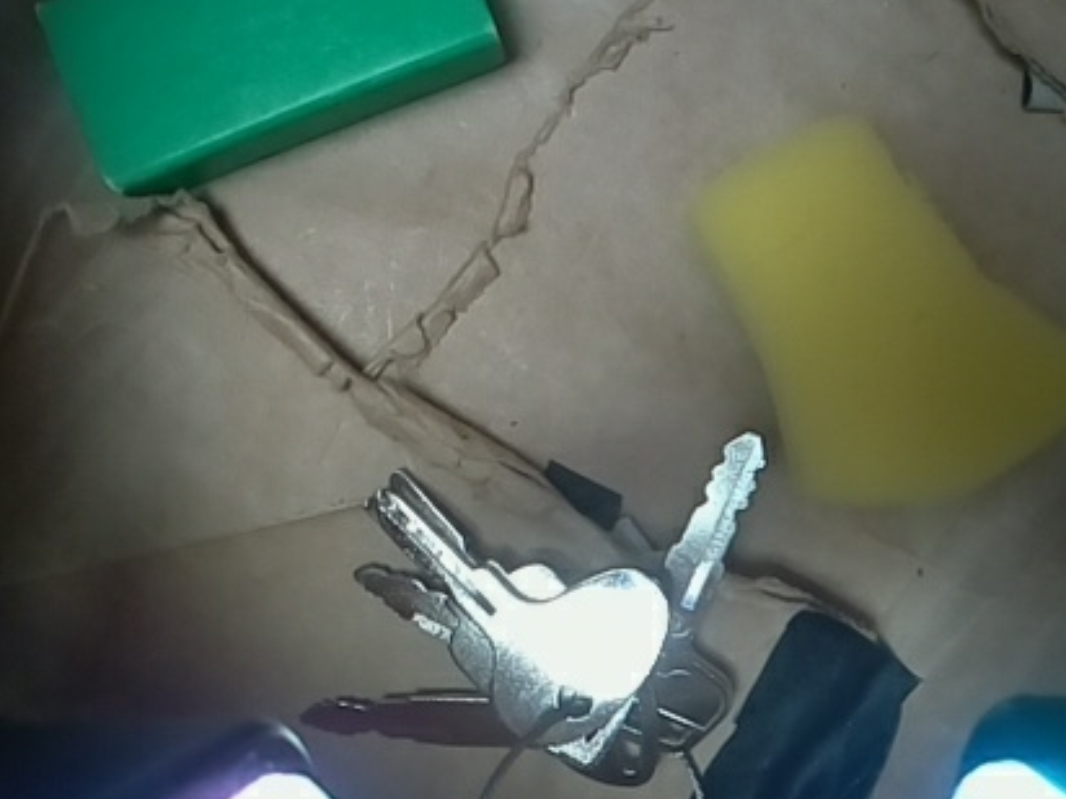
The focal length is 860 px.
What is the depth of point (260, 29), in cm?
11.7
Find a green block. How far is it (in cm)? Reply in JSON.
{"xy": [272, 21], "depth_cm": 11.7}
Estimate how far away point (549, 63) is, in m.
0.132
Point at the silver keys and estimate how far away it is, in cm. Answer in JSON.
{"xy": [565, 621], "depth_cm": 13.4}
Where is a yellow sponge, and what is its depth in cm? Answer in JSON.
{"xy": [886, 324], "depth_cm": 11.2}
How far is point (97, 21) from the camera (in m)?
0.115
